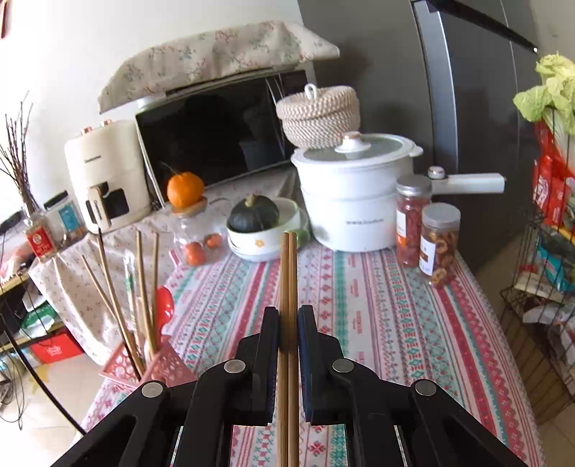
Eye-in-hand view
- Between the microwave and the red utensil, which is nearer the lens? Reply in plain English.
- It looks like the red utensil is nearer.
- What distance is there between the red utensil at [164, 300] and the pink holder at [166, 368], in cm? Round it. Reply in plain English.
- Around 9 cm, point to point.
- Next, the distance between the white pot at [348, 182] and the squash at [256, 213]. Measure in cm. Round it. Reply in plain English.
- About 19 cm apart.
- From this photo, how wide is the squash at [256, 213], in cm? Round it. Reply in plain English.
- I'd estimate 10 cm.
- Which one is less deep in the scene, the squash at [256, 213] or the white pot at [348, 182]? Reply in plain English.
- The white pot, it seems.
